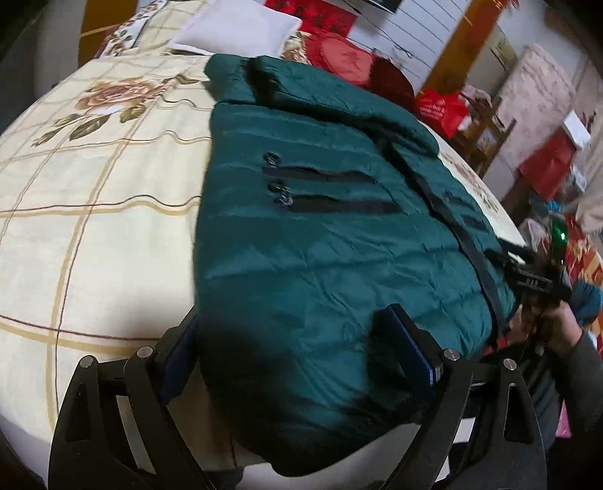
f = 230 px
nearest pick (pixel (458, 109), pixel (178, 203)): Pixel (178, 203)
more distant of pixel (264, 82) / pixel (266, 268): Pixel (264, 82)
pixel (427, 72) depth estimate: 104.6 cm
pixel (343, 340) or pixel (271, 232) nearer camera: Pixel (343, 340)
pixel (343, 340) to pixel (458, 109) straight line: 163.2 cm
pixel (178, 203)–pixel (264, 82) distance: 19.5 cm
